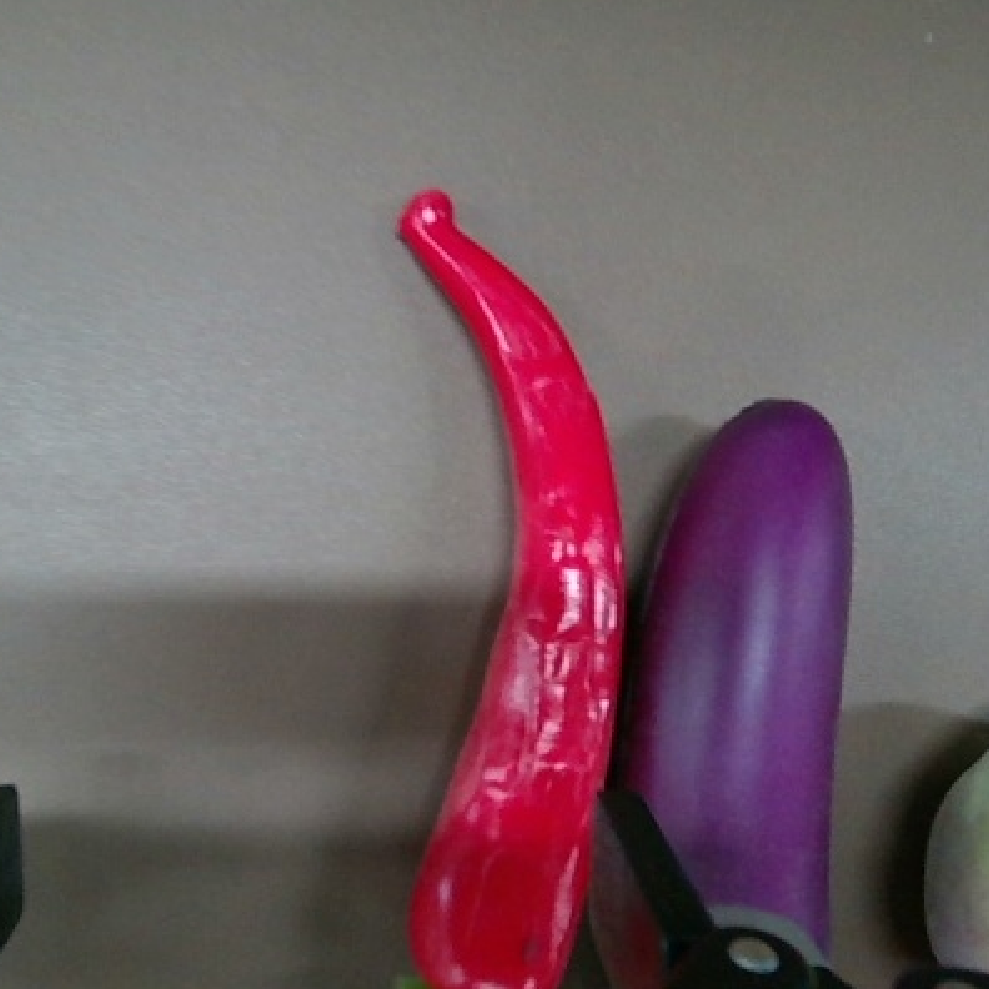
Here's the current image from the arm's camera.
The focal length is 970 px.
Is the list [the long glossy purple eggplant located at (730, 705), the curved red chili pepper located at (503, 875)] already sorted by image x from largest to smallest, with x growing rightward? Yes
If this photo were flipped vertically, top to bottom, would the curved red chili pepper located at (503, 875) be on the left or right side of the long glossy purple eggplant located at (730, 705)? Left
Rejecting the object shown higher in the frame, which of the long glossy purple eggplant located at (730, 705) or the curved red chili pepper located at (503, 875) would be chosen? The curved red chili pepper
